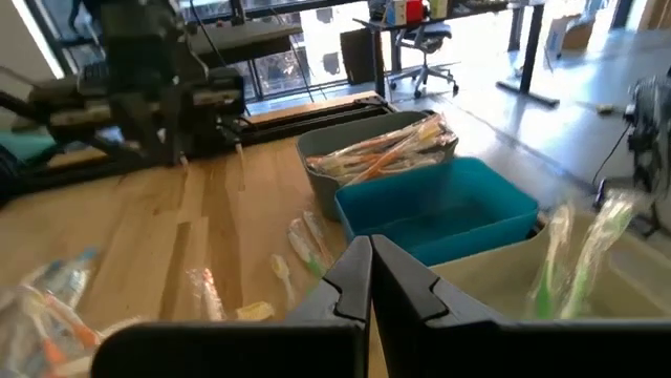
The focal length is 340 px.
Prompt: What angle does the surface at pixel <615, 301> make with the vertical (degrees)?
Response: Around 9 deg.

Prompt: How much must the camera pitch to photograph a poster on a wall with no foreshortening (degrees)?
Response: Around 34 deg.

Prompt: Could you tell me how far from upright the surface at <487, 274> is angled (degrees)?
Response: Around 6 deg.

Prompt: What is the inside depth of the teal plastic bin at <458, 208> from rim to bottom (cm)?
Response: Around 6.8 centimeters.

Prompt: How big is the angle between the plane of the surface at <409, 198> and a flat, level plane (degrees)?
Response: Around 81 deg.

